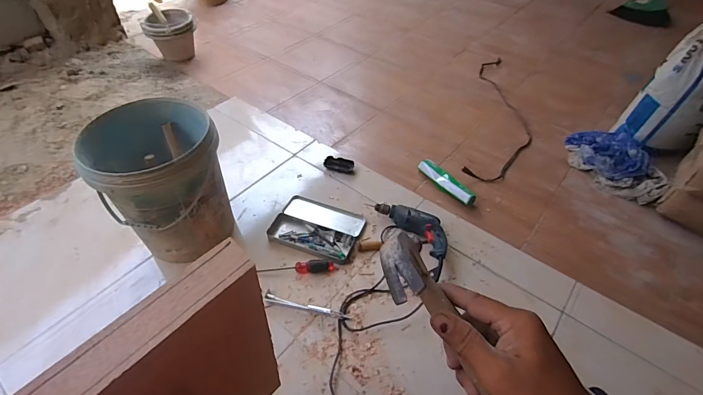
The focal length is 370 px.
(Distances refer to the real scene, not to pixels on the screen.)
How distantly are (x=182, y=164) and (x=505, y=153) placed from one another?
1.194m

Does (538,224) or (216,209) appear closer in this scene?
(216,209)

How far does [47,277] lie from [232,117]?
0.828 meters

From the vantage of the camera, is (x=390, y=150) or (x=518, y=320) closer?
(x=518, y=320)

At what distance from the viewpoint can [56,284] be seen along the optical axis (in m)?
1.022

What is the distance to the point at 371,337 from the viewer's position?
0.924 m

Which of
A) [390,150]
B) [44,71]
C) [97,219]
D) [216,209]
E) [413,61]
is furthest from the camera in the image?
[413,61]

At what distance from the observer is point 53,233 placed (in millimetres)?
1127

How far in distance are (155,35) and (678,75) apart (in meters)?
2.228

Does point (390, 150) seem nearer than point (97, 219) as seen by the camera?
No

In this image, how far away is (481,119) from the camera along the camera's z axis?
5.401 ft

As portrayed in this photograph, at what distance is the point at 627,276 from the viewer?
3.666 ft

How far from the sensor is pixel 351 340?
0.920 m

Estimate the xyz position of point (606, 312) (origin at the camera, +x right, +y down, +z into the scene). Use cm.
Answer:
(66.6, 30.1, 96.3)

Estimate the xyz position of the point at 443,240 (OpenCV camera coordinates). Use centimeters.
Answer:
(26.3, 12.3, 105.9)

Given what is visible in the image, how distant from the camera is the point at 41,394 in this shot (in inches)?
8.80

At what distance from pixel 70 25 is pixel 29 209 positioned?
44.71 inches

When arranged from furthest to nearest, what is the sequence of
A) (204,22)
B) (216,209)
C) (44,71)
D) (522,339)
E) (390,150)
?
(204,22) > (44,71) > (390,150) > (216,209) > (522,339)

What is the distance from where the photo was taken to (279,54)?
209.2cm

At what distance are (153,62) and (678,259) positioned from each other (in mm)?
2402

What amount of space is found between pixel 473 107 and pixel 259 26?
1473 millimetres

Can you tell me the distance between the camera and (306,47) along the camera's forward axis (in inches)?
83.43

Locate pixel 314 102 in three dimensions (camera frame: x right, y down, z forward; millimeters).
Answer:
(-176, -447, 1740)
